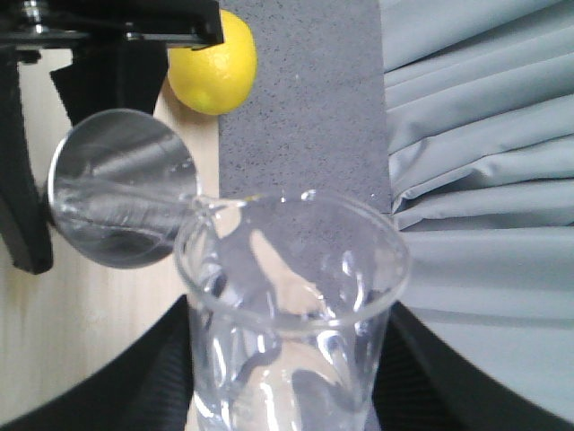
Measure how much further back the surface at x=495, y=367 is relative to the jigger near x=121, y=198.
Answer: Roughly 403 millimetres farther from the camera.
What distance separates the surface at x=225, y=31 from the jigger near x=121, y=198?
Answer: 207 millimetres
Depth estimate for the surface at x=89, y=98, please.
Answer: Looks like 159 millimetres.
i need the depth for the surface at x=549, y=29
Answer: Estimated at 510 millimetres.
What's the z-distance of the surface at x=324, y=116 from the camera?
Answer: Approximately 522 millimetres.
